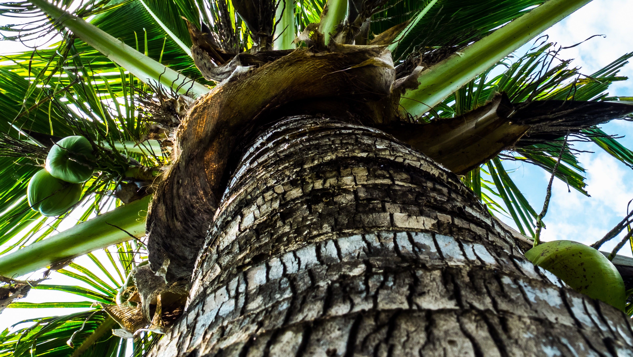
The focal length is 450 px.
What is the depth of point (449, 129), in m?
1.446
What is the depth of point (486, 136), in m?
1.440
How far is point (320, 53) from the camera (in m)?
1.274
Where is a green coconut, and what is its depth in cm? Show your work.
Pixel: (581, 269)
Endpoints: (537, 245), (625, 293)
Apparent size = √((625 − 537)² + (293 − 245)²) = 100 px
Physical size ≈ 22.0 cm
Depth = focal length × physical size / apparent size = 450 × 22.0 / 100 = 99.0 cm
